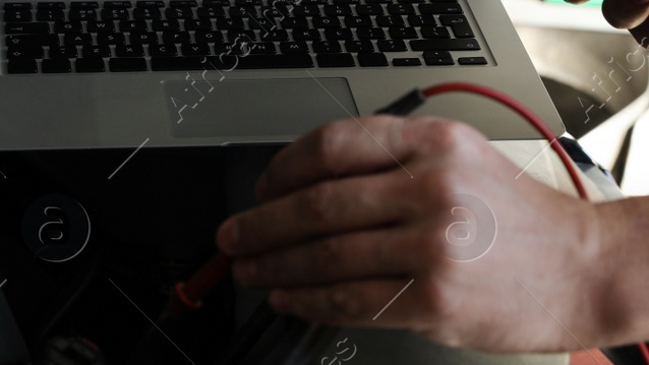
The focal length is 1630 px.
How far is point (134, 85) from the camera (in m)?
0.878
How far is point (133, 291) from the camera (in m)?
0.751
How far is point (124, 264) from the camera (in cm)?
76.7
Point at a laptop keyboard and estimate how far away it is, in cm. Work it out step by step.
Position in the image: (239, 35)
Endpoints: (4, 39), (473, 29)
Size in pixels = sqrt((473 - 4)**2 + (39 - 29)**2) = 469 px
True size ~ 26.9 cm
Depth = focal length * true size / size in pixels = 1630 * 26.9 / 469 = 93.5 cm
